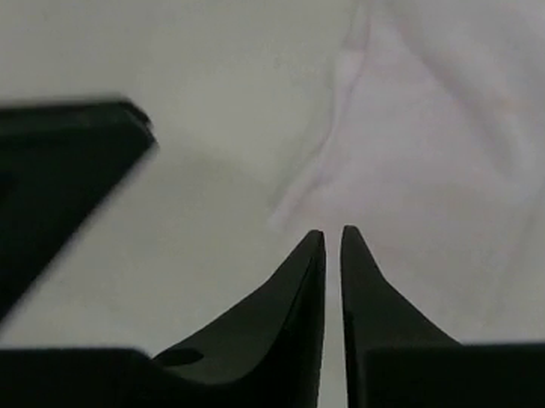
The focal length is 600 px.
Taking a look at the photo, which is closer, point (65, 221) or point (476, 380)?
point (476, 380)

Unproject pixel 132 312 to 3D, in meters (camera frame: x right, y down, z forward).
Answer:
(-0.075, 0.058, 0.340)

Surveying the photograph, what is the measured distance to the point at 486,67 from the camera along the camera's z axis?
0.788 feet

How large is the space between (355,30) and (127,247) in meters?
0.170

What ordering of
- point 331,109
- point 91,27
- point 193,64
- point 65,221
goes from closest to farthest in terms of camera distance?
1. point 65,221
2. point 331,109
3. point 193,64
4. point 91,27

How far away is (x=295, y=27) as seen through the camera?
282 mm

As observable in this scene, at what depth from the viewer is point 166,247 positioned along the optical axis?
32.6cm

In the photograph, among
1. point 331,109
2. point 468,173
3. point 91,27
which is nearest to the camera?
point 468,173

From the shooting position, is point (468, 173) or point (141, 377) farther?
point (468, 173)

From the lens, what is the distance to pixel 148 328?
335mm

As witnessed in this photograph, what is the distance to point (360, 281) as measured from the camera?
0.355ft

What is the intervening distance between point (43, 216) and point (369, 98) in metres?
0.150

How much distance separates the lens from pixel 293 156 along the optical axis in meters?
0.286

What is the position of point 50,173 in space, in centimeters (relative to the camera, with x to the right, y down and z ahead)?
(-6.0, -0.9, 17.0)

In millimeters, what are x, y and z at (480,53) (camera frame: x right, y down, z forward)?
(88, -64, 241)

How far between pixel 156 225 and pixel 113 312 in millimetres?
57

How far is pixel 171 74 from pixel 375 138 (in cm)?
11.8

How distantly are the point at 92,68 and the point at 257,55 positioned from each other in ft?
0.345

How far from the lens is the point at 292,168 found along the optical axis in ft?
0.942

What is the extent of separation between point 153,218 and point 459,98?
173 millimetres

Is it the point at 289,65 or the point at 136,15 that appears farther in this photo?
the point at 136,15

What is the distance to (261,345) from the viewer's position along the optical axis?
0.082 m

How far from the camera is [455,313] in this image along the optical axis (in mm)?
254
